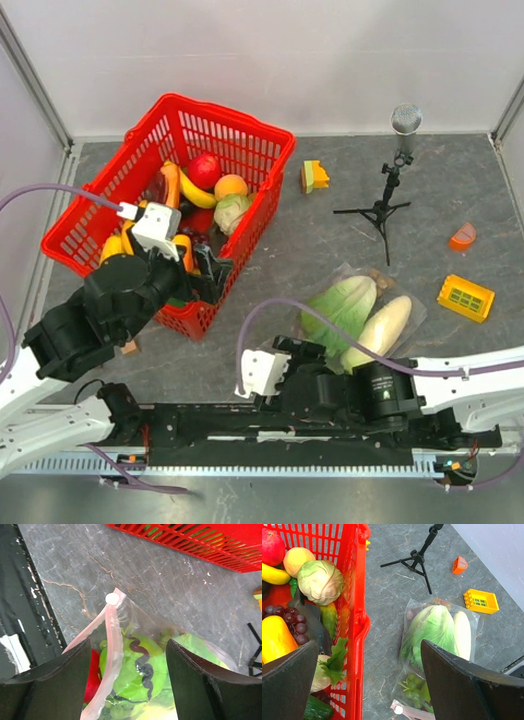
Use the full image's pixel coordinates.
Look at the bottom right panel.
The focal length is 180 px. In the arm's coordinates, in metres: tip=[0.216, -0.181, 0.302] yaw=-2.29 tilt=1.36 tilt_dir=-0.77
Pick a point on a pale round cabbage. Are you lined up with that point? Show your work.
Pale round cabbage: pixel (319, 581)
Where the gripper would land, going straight down: (359, 660)
Offset right in the picture ≈ -0.067 m
Offset up in the picture ≈ 0.177 m
Picture right, in the arm's axes = (cos(yaw), sin(yaw)) = (cos(-2.29), sin(-2.29)) = (-0.659, -0.752)
Picture up, in the arm's axes = (-sin(yaw), cos(yaw)) = (0.752, -0.659)
Move = offset right · picture right + offset up · picture up = -0.067 · (-0.659, -0.752) + 0.177 · (0.752, -0.659) = (0.177, -0.066) m
Target = tip + move = (0.216, -0.181) + (0.177, -0.066) = (0.393, -0.247) m
Length of the move = √(0.177² + (-0.066)²) = 0.189 m
Lined up (within 0.02 m)? 0.189 ≥ 0.02, so no
